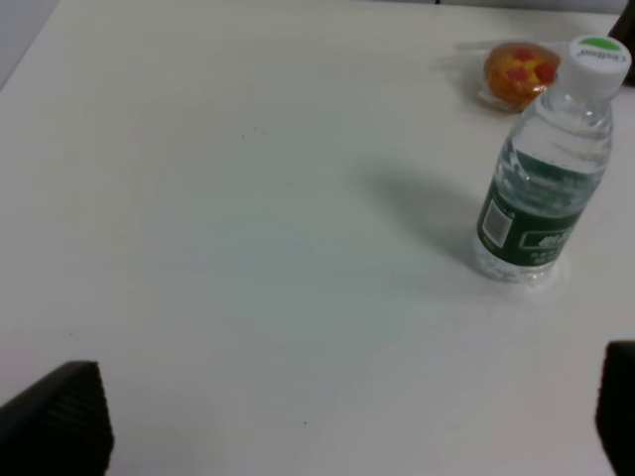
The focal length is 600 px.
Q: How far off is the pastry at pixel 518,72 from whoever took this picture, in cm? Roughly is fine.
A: Close to 50 cm.
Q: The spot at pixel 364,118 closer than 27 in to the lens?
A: yes
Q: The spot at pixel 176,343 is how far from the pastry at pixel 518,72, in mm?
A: 349 mm
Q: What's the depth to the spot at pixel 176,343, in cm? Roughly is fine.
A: It's about 39 cm away.
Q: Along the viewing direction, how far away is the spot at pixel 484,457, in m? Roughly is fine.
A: It's roughly 0.35 m from the lens.
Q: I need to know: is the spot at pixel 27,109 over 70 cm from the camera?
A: no
